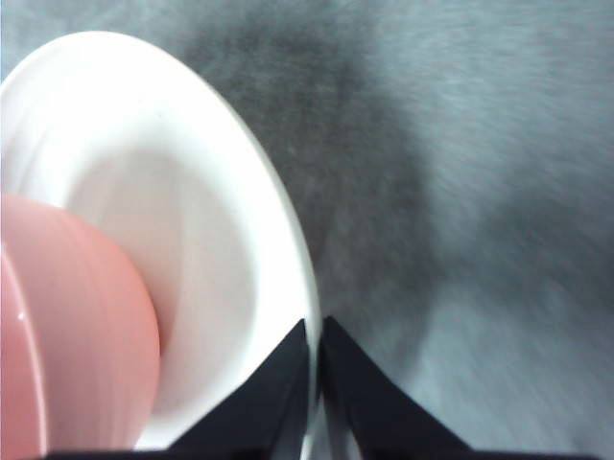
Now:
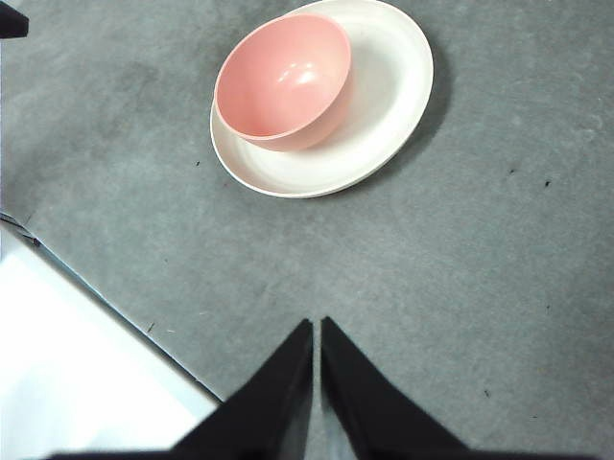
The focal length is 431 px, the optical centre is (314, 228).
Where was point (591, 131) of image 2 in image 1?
out of view
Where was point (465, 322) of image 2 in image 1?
out of view
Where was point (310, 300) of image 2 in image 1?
out of view
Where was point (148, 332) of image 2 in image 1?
out of view
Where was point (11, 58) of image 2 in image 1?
out of view
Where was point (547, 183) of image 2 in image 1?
out of view
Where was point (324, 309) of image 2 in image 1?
out of view
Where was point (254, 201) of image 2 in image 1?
out of view
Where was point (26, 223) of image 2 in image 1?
out of view
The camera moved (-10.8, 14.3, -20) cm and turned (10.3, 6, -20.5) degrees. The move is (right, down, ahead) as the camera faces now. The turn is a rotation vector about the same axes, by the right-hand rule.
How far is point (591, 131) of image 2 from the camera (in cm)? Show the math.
Match in image 1: out of view, so can't triangulate
Depth ~ 30.0 cm
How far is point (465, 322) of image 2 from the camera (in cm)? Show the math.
Match in image 1: out of view, so can't triangulate
Depth ~ 28.5 cm
